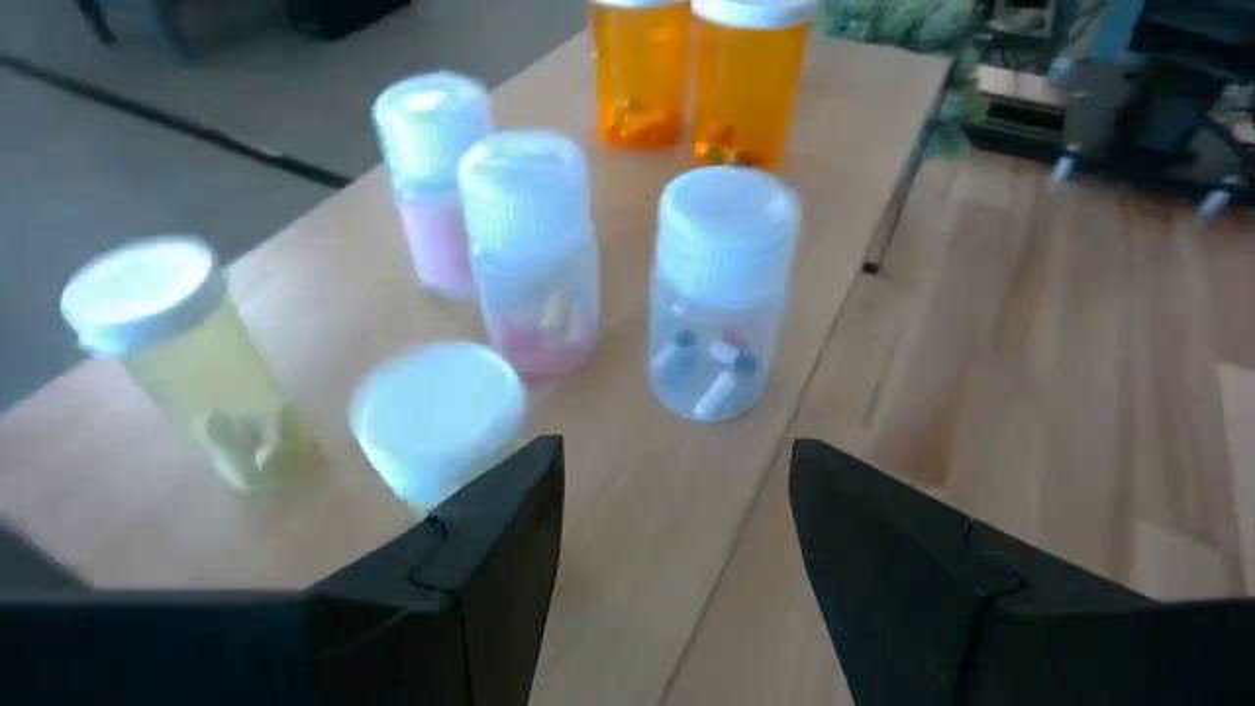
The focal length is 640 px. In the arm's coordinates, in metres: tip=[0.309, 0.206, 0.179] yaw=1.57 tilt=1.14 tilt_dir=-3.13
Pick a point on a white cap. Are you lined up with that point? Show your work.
White cap: at (142, 295)
Where the gripper would land if lowered straight down: (681, 591)
Error right in the picture ≈ -0.105 m
Error up in the picture ≈ 0.030 m
Picture right, in the arm's axes = (cos(yaw), sin(yaw)) = (cos(1.57), sin(1.57)) = (0.001, 1.000)
Picture up, in the arm's axes = (-sin(yaw), cos(yaw)) = (-1.000, 0.001)
Move = error right × picture right + error up × picture up = -0.105 × (0.001, 1.000) + 0.030 × (-1.000, 0.001) = (-0.030, -0.105) m
Target = tip + move = (0.309, 0.206) + (-0.030, -0.105) = (0.279, 0.101) m
Length of the move = √((-0.030)² + (-0.105)²) = 0.109 m
Lined up (within 0.02 m)? 0.109 ≥ 0.02, so no
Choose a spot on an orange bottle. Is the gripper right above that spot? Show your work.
Orange bottle: at (752, 32)
Where the gripper would land if lowered straight down: (681, 591)
Error right in the picture ≈ 0.031 m
Error up in the picture ≈ 0.169 m
Picture right, in the arm's axes = (cos(yaw), sin(yaw)) = (cos(1.57), sin(1.57)) = (0.001, 1.000)
Picture up, in the arm's axes = (-sin(yaw), cos(yaw)) = (-1.000, 0.001)
Move = error right × picture right + error up × picture up = 0.031 × (0.001, 1.000) + 0.169 × (-1.000, 0.001) = (-0.169, 0.031) m
Target = tip + move = (0.309, 0.206) + (-0.169, 0.031) = (0.140, 0.237) m
Length of the move = √((-0.169)² + 0.031²) = 0.172 m
Lined up (within 0.02 m)? 0.172 ≥ 0.02, so no
